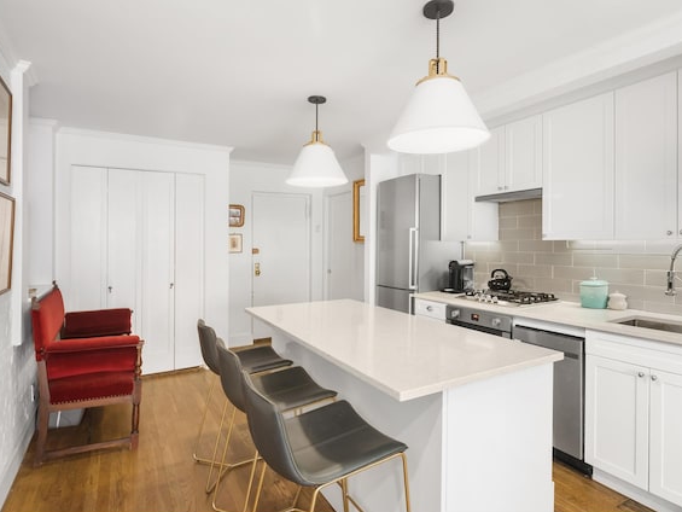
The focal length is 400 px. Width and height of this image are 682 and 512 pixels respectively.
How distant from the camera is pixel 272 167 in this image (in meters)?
5.55

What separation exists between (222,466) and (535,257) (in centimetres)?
272

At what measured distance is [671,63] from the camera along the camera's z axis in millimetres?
2127

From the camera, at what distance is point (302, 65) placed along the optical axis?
2.53m

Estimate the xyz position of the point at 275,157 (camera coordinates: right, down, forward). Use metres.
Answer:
(-0.82, -1.25, 5.13)

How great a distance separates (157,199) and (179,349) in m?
1.62

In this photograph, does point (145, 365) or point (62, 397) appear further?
point (145, 365)

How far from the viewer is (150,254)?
167 inches

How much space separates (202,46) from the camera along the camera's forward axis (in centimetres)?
230

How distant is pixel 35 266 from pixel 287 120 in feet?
8.61

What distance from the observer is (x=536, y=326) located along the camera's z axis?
255 cm

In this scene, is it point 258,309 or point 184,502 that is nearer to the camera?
point 184,502

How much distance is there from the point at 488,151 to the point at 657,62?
1.24 m

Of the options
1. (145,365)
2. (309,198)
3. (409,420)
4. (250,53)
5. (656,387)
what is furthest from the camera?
(309,198)

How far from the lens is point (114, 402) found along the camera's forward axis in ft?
8.89

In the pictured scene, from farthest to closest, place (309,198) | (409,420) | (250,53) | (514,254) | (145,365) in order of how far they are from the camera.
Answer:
(309,198) → (145,365) → (514,254) → (250,53) → (409,420)

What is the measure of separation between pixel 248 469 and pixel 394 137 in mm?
2109

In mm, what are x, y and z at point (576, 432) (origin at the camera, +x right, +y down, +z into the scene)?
(1389, 1043, 2332)

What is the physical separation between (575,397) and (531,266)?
1.21 m

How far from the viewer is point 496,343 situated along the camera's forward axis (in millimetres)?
1822

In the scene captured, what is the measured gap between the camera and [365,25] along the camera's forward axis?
2.07 m

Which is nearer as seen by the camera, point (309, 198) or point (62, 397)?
point (62, 397)

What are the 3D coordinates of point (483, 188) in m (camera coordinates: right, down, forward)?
(1.18, -0.55, 3.28)
